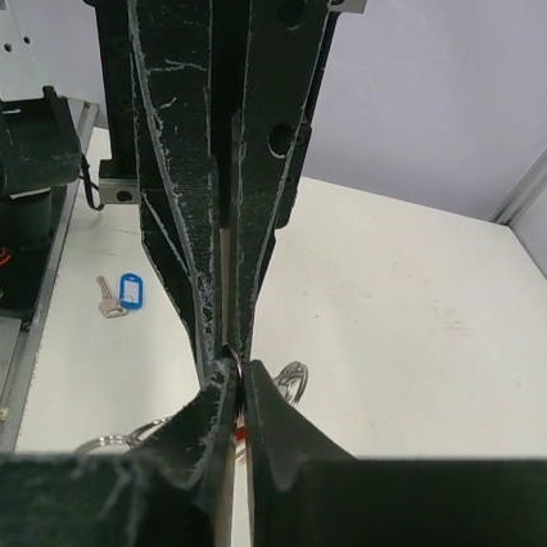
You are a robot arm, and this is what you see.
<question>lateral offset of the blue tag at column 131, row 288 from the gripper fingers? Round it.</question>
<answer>left: 11 cm</answer>
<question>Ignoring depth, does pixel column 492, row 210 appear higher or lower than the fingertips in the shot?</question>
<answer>higher</answer>
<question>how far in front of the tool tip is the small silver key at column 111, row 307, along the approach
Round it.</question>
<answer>about 22 cm</answer>
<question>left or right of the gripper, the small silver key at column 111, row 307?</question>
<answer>left</answer>
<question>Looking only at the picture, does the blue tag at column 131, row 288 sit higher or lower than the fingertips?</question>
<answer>higher</answer>
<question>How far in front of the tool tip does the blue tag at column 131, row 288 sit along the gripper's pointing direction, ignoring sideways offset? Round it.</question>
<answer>about 25 cm</answer>
